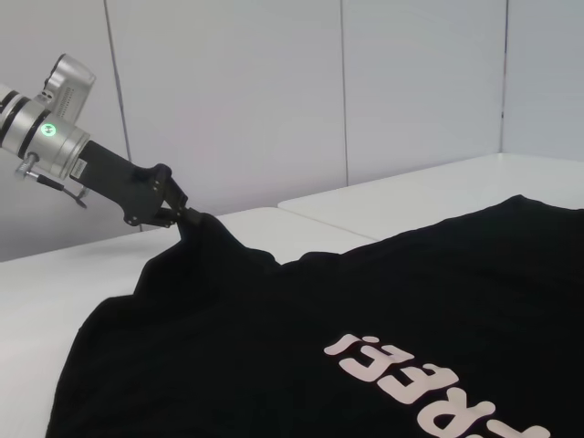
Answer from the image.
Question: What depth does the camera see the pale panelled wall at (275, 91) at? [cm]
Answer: Somewhere near 94.0 centimetres.

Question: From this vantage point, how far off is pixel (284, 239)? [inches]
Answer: Roughly 29.3 inches.

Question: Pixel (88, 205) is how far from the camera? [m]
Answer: Somewhere near 0.835 metres.

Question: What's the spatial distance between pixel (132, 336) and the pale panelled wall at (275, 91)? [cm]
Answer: Close to 56.7 centimetres.

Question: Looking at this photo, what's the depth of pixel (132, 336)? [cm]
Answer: Its depth is about 48.4 centimetres.

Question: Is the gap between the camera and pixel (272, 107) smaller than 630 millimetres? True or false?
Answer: False.

